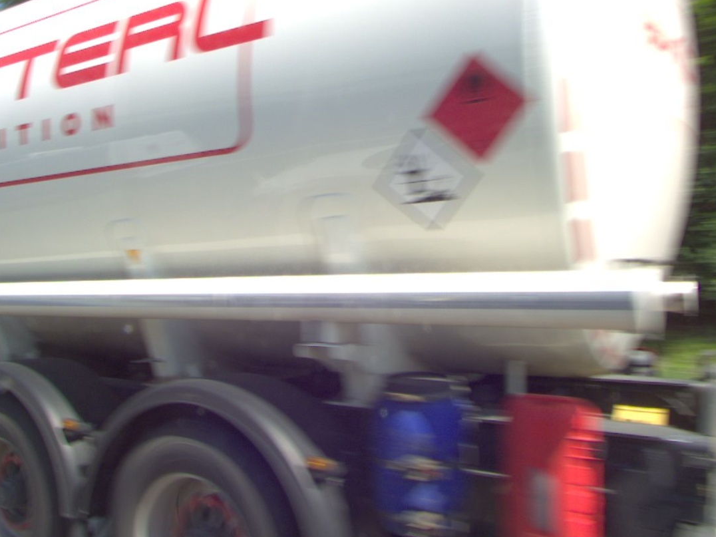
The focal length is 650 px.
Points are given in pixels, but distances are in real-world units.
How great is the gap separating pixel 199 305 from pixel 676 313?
1.64m

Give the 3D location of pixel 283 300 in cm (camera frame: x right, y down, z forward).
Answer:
(-26, 11, 224)

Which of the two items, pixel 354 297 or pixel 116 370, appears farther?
pixel 116 370

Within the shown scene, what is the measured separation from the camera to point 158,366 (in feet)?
11.5

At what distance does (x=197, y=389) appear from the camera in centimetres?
399

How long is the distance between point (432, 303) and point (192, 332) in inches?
52.2

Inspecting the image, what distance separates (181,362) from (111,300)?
882mm

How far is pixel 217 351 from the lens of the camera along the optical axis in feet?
9.93

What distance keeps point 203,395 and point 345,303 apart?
204 centimetres

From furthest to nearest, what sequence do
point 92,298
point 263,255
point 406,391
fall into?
point 406,391 → point 92,298 → point 263,255

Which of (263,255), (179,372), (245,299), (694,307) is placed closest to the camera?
(694,307)

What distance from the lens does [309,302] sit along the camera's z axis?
2615mm

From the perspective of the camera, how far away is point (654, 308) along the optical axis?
211 centimetres

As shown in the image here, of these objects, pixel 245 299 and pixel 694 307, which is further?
pixel 245 299

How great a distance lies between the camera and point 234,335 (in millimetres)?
2901

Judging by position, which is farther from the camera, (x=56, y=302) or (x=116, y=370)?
(x=116, y=370)

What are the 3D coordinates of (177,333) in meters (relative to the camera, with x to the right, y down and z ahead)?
(-0.86, 0.30, 3.06)

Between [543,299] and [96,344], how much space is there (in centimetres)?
224

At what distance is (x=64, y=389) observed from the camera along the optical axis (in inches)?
134

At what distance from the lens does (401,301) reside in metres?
2.51

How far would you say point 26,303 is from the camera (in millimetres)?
3050

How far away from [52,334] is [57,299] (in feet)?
2.36

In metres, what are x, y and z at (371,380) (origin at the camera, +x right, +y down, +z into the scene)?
(0.06, 0.47, 2.82)
